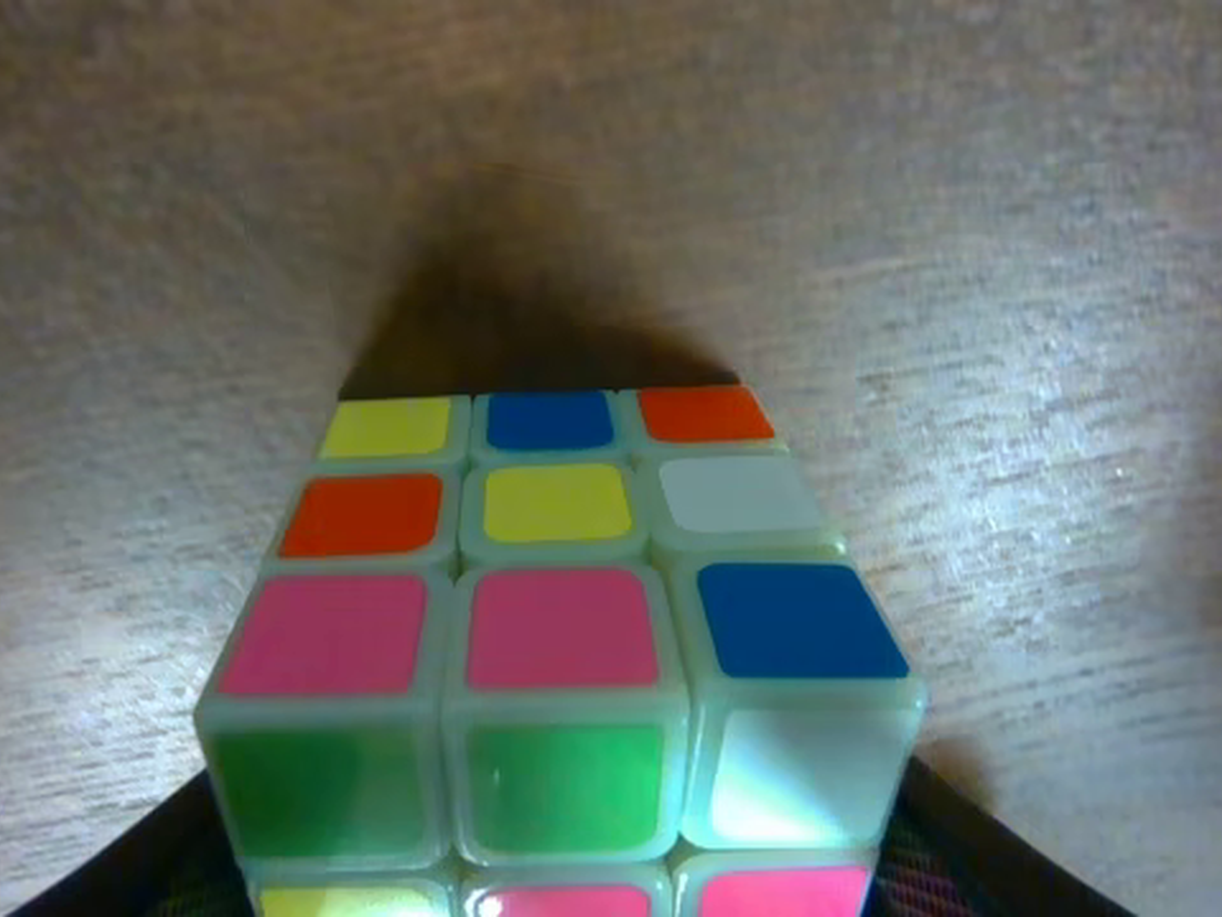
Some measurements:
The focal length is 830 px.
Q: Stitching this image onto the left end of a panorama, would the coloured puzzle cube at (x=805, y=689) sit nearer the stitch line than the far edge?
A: yes
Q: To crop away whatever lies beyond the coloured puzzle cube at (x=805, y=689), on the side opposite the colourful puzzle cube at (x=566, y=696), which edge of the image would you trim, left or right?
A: right
